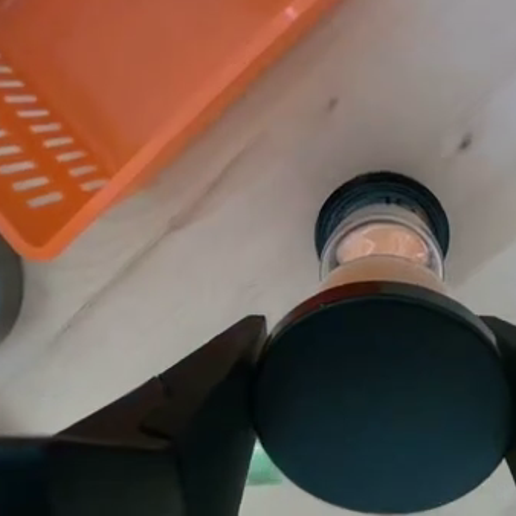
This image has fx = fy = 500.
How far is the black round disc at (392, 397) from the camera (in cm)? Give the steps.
Actual size ≈ 4.1 cm
Opposite edges: (254, 397), (509, 397)
Size in the image = 509 − 254 = 255 px
Depth = focal length × actual size / size in the image = 500 × 4.1 / 255 = 8.0 cm
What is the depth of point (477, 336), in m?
0.076
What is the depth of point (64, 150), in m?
0.179
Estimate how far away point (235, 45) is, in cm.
17.3
